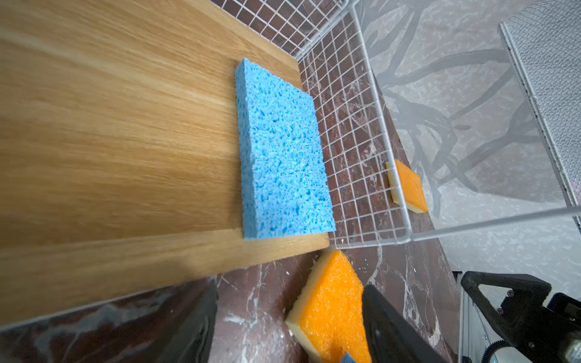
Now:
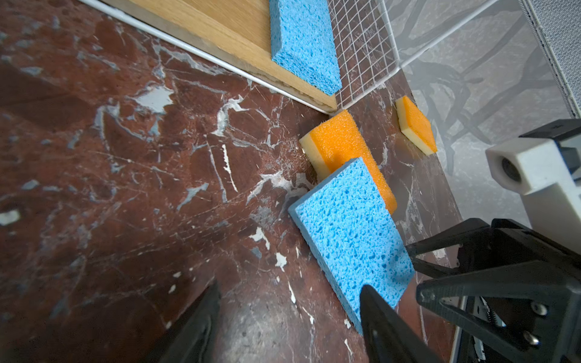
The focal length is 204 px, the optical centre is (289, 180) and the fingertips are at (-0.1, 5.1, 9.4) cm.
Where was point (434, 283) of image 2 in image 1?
out of view
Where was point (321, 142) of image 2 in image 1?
[314, 336]
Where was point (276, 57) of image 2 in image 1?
[251, 238]
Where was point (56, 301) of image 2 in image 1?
out of view
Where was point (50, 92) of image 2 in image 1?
out of view
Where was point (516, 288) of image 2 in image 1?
out of view
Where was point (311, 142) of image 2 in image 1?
[301, 333]
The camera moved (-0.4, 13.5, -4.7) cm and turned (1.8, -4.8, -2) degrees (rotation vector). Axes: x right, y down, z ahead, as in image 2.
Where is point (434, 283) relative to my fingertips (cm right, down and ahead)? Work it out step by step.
Same point in image 1: out of view, so can't triangulate
Depth by eye ≈ 15.1 cm
Right of the camera ≈ 10.7 cm
Down from the camera ≈ 7.2 cm
Offset = (right, down, depth) − fingertips = (10.7, 7.2, 15.1) − (-0.1, 5.1, 9.4) = (10.8, 2.1, 5.7) cm
Between the fingers? no
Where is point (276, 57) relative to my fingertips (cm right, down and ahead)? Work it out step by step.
Same point in image 1: (251, 238)
Lens distortion: small
With the camera's turn undone = (251, 238) rotated by (-1.8, 4.8, 2) degrees = (266, 243)
Shift in y = 243 − 57 = 186 px
Pixels from centre = 243 − 180 = 63 px
Depth = (focal length × move down − pixels from centre × move ahead) ÷ shift = (204 × 13.5 − 63 × (-4.7)) ÷ 186 = (2754 − (-296.1)) ÷ 186 = 3050.1 ÷ 186 = 16.4 cm
Right of the camera ≈ -1.1 cm
Down from the camera ≈ -9.3 cm
Offset = (right, down, depth) − fingertips = (-1.1, -9.3, 16.4) − (-0.1, 5.1, 9.4) = (-1.0, -14.4, 7.0) cm
Between the fingers? no
